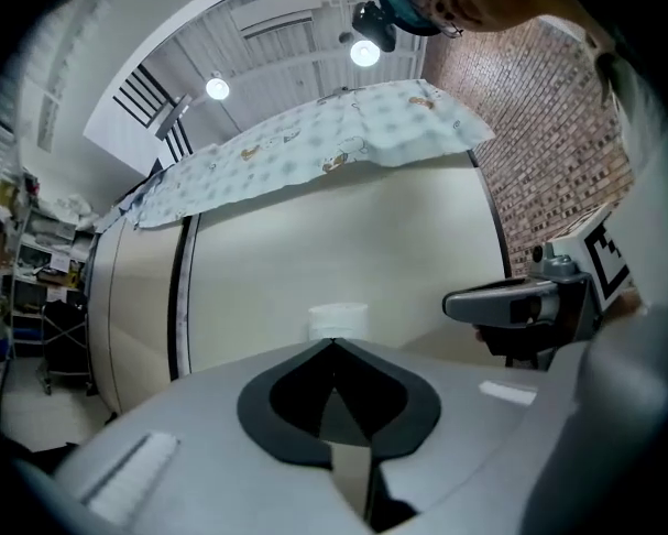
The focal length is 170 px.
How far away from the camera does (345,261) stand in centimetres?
32.5

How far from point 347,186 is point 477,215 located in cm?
27.9

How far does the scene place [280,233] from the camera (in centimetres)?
38.4

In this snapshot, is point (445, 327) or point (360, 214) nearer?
point (445, 327)

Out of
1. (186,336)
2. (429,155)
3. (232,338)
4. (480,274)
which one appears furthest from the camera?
(186,336)

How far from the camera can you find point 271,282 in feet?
1.211

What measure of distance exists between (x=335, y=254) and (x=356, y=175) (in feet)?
0.628

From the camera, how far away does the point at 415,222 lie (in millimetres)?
295

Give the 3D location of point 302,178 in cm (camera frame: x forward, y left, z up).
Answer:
(35.6, 7.4, 20.9)

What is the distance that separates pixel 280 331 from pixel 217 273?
28.0 cm

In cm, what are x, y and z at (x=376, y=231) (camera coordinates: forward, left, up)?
(31.5, -8.4, 7.0)

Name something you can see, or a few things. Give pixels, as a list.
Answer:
- red brick wall (559,148)

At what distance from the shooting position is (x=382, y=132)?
1.105 ft

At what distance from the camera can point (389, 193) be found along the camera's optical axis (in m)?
0.319

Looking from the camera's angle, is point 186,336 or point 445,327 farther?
point 186,336

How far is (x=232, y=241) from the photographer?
434 millimetres

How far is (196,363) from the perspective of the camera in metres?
0.423

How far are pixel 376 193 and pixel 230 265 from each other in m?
0.425
